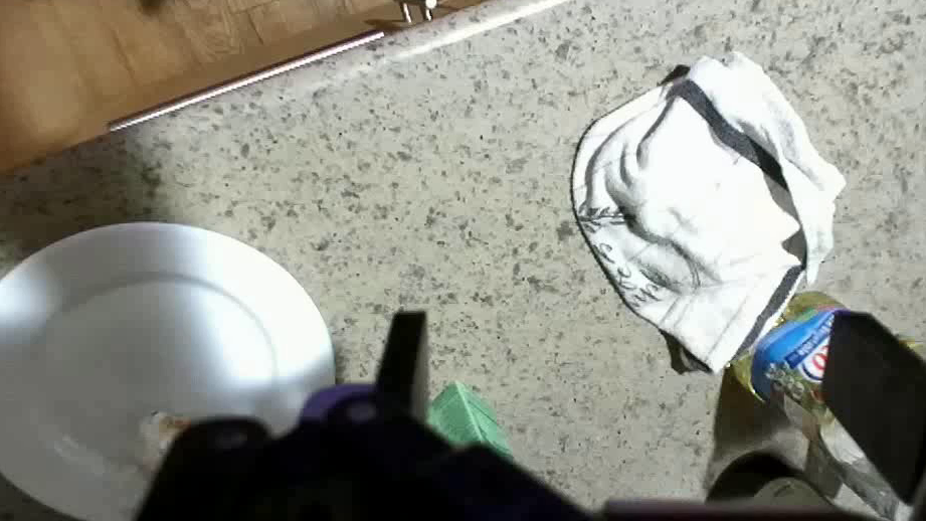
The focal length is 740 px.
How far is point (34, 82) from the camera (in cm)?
106.9
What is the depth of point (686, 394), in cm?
62.0
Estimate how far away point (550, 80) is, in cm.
49.8
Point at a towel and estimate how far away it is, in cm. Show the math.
Pixel: (706, 186)
Edges: (611, 280), (808, 136)
Apparent size = √((808 - 611)² + (280 - 136)²) = 244 px
Actual size ≈ 16.7 cm
Depth = focal length × actual size / apparent size = 740 × 16.7 / 244 = 50.6 cm
